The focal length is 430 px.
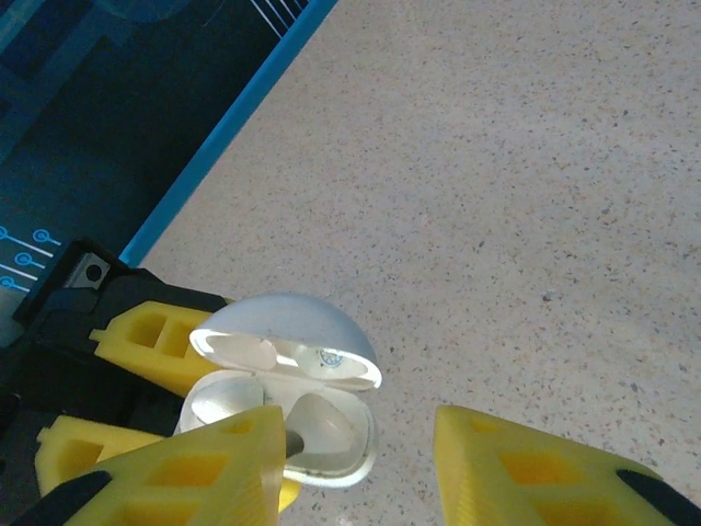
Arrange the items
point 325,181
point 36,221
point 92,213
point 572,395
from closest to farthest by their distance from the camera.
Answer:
point 572,395 < point 325,181 < point 36,221 < point 92,213

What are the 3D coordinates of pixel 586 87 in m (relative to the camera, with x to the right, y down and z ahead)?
(0.188, -0.145, 0.340)

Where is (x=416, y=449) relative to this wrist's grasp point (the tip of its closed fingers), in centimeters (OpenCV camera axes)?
(4.2, 8.8, 19.3)

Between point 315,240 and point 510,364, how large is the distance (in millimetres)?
217

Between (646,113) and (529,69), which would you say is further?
(529,69)

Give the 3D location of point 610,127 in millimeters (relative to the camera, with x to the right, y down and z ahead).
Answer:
(192, -104, 315)

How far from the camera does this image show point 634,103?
314 millimetres

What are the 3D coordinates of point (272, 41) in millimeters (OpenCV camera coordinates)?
(-122, -345, 650)

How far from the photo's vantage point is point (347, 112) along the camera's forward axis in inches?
18.93

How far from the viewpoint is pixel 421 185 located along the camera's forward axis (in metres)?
0.382

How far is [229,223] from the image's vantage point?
50.4cm

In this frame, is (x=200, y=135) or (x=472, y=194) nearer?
(x=472, y=194)

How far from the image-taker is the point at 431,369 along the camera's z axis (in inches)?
12.02

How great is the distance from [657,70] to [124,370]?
1.290ft

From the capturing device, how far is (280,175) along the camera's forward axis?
19.42 inches

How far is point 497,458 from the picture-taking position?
0.067 metres

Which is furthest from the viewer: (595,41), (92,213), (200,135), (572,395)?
(200,135)

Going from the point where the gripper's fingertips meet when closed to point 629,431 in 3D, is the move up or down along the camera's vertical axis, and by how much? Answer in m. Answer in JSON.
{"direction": "down", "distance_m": 0.056}

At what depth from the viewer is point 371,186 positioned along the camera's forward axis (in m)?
0.412

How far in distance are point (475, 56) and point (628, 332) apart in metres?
0.298

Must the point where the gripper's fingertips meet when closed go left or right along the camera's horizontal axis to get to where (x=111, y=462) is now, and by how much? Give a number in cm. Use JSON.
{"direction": "left", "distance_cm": 3.9}

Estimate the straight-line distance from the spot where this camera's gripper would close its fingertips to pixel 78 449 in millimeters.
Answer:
74

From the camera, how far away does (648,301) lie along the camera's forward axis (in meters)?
0.255

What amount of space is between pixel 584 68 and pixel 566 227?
14.9cm

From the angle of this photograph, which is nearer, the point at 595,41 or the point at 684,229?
the point at 684,229

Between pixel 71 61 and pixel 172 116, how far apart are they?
13.0 centimetres

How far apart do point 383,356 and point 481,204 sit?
143 millimetres
